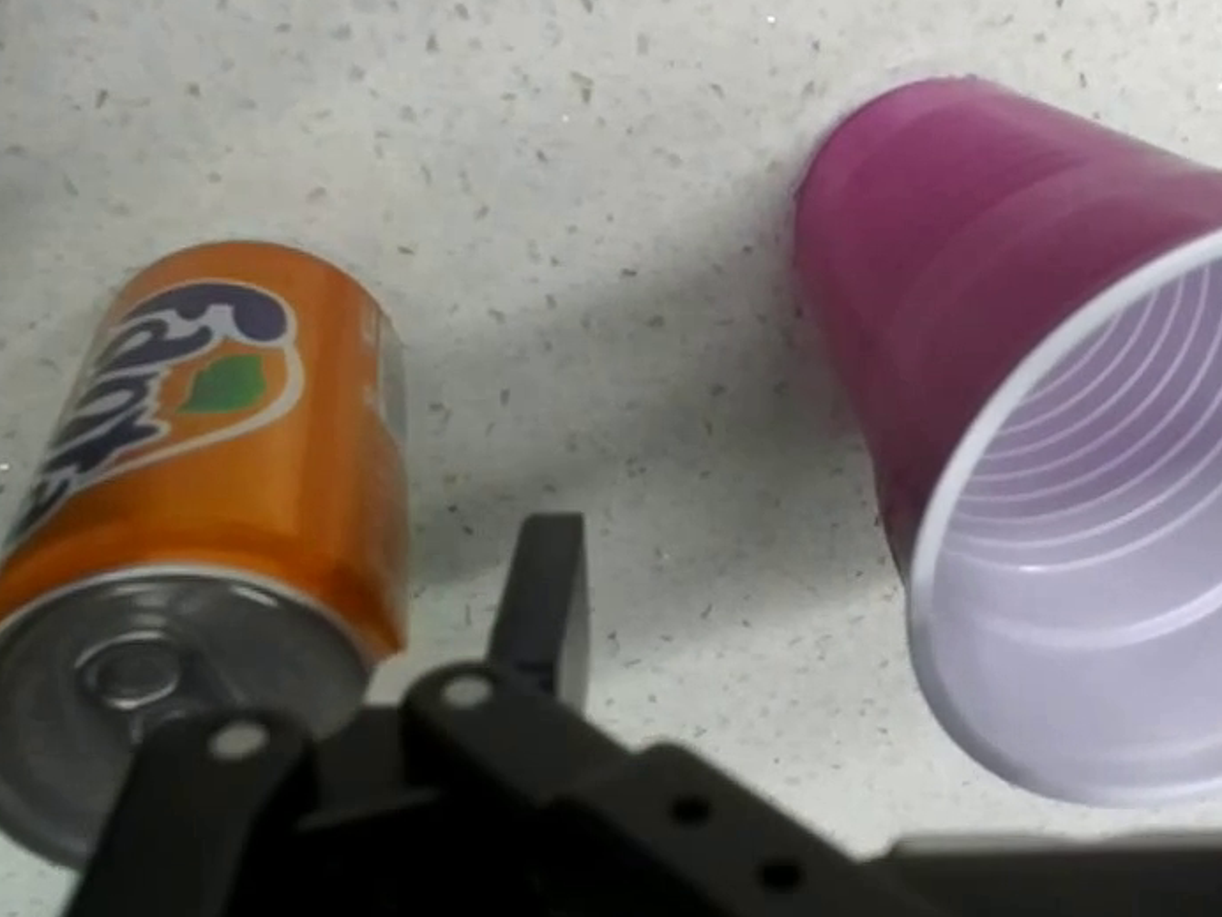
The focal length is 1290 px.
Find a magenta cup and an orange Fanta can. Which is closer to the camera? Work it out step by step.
Magenta cup: pixel (1162, 345), depth ~ 23.3 cm
Orange Fanta can: pixel (196, 583), depth ~ 15.8 cm
Comparison: 15.8 < 23.3
Answer: orange Fanta can
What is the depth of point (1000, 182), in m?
0.185
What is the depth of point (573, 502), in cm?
28.7
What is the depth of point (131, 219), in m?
0.236
